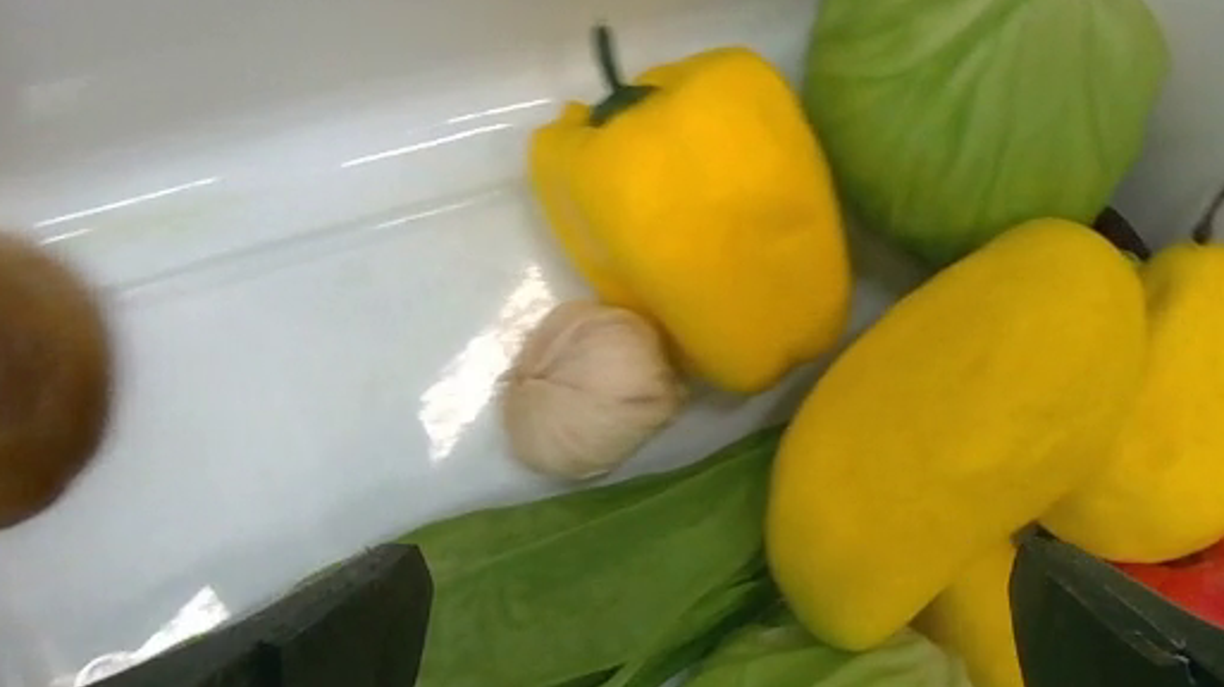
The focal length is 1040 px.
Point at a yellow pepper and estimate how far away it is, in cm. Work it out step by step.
Position in the image: (681, 177)
Edges: (594, 34), (799, 362)
Size in the image = √((799 − 594)² + (362 − 34)²) = 387 px
Real size ≈ 10.0 cm
Depth = focal length × real size / size in the image = 1040 × 10.0 / 387 = 26.9 cm
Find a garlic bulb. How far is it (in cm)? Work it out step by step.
Position in the image: (588, 382)
Edges: (518, 458), (651, 325)
Size in the image = √((651 − 518)² + (458 − 325)²) = 188 px
Real size ≈ 4.9 cm
Depth = focal length × real size / size in the image = 1040 × 4.9 / 188 = 27.1 cm
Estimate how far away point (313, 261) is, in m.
0.285
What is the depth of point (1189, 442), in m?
0.274
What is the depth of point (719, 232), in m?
0.252
